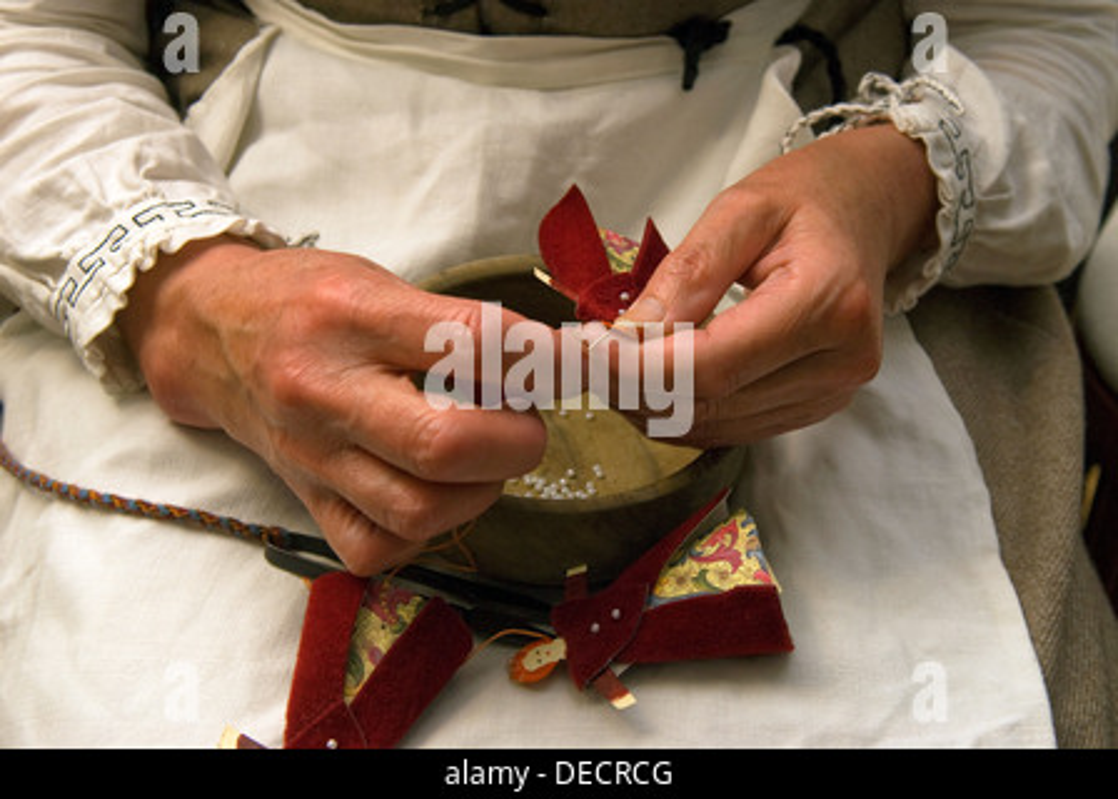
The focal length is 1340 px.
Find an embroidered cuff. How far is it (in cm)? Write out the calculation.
Location: (944, 163)
Opposite edges: (887, 76), (947, 273)
Size in pixels = sqrt((947 - 887)^2 + (273 - 76)^2) = 206 px
True size ≈ 6.8 cm
Depth = focal length * true size / size in pixels = 1340 * 6.8 / 206 = 44.2 cm
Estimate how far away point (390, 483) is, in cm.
35.5
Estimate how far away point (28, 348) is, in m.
0.458
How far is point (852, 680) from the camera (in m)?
0.371
